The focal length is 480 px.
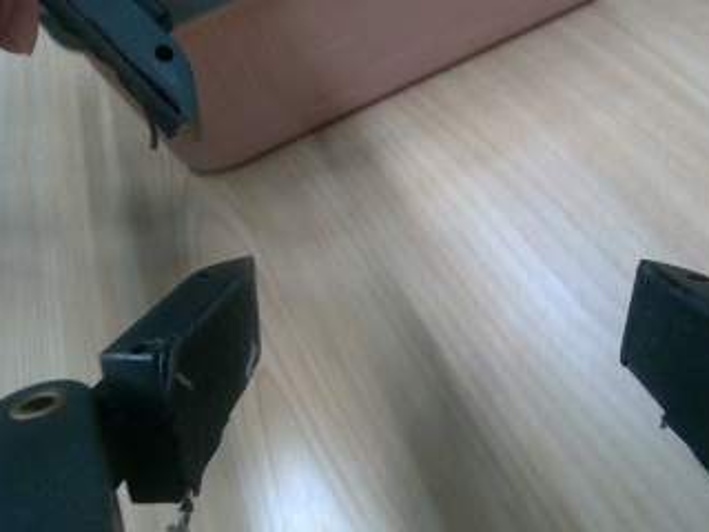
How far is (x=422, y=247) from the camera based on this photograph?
0.187m

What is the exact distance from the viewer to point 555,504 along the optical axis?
0.426 ft

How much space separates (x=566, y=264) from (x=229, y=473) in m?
0.135

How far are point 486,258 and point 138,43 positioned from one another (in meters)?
0.129

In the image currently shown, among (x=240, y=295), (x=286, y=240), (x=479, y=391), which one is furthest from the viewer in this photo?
(x=286, y=240)

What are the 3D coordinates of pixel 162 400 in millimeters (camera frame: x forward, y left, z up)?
(64, 24, -17)

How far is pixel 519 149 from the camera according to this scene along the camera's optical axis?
0.657ft

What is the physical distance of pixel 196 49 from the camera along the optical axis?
0.183 metres

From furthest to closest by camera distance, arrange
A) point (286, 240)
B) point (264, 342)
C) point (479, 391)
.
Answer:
point (286, 240) > point (264, 342) > point (479, 391)

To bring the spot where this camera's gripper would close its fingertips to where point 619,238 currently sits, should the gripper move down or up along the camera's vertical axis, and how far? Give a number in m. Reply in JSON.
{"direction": "up", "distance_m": 0.019}

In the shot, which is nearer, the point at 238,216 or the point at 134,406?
the point at 134,406

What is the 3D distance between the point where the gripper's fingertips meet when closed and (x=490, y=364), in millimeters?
57

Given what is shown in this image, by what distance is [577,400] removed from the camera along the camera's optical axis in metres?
0.143

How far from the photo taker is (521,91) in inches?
8.58

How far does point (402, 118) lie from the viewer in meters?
0.228

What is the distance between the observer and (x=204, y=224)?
0.223 metres

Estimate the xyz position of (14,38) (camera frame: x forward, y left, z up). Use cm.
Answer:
(11.8, 7.9, 5.3)

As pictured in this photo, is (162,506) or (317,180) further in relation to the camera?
(317,180)

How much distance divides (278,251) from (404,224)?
0.054 m

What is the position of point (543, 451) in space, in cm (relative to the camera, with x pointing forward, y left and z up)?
(13.8, -5.6, -5.5)

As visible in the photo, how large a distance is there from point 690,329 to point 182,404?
7.8cm

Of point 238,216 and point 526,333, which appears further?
point 238,216

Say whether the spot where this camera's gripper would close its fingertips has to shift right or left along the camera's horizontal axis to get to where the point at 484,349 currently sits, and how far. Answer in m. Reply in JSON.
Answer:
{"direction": "right", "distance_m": 0.026}

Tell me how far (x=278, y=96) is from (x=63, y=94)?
0.180 m

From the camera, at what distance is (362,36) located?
0.675ft

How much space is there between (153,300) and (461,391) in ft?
0.435

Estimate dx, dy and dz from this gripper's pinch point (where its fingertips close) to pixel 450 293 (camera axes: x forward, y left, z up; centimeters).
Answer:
(6.2, -1.7, -0.2)
